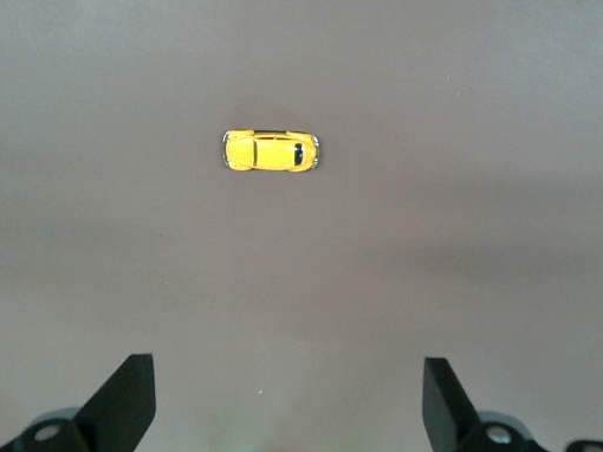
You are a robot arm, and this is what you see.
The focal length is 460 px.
Q: How far does the arm still need to advance before the fingertips are even with the yellow beetle car? Give it in cm. Say it as you would aloud.
A: Thirty-six centimetres.
Q: Does the ray from the fingers go within 3.7 centimetres of the yellow beetle car?
A: Nope.
